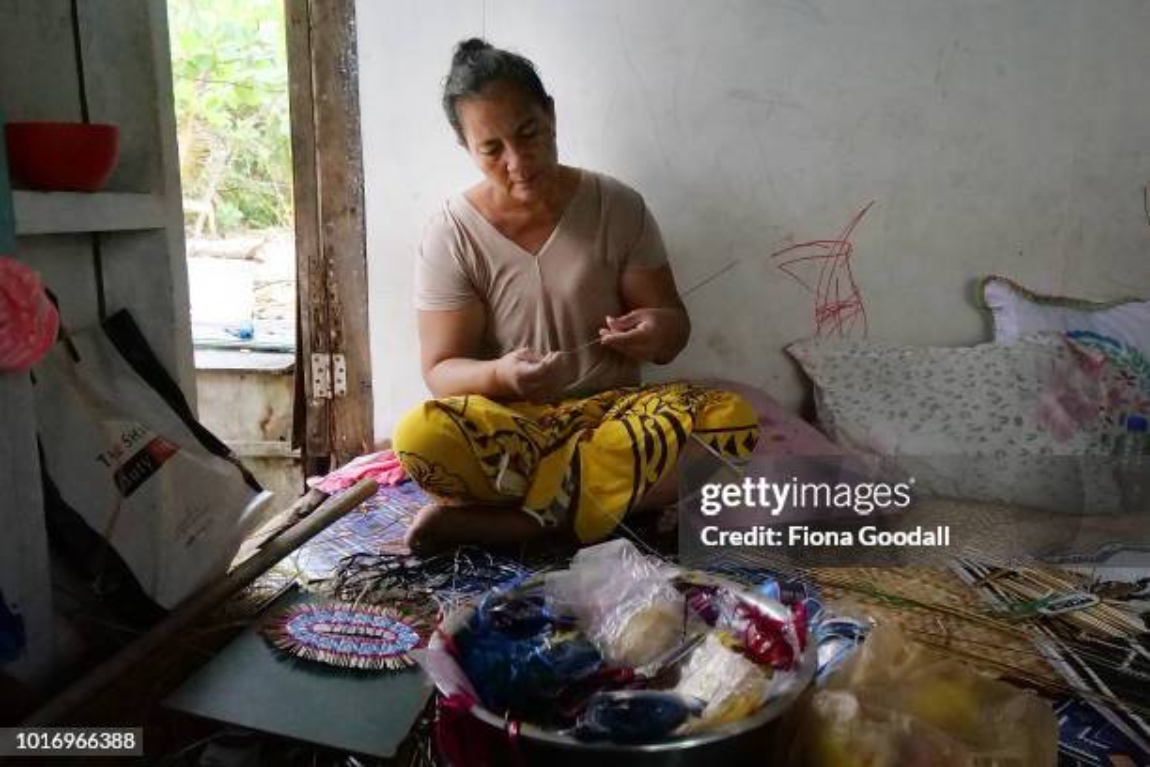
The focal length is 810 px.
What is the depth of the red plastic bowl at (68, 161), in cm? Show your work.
Edges: (7, 155), (118, 155)
True size ≈ 16.7 cm
Apparent size = 118 - 7 = 111 px
Depth = focal length · true size / apparent size = 810 · 16.7 / 111 = 121.9 cm
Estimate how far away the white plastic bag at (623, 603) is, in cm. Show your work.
Edges: (577, 551), (674, 649)
True size ≈ 18.6 cm
Apparent size = √((674 - 577)² + (649 - 551)²) = 138 px
Depth = focal length · true size / apparent size = 810 · 18.6 / 138 = 109.2 cm
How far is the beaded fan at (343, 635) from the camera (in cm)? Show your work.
Edges: (265, 626), (420, 644)
True size ≈ 26.7 cm
Apparent size = √((420 - 265)² + (644 - 626)²) = 156 px
Depth = focal length · true size / apparent size = 810 · 26.7 / 156 = 138.6 cm
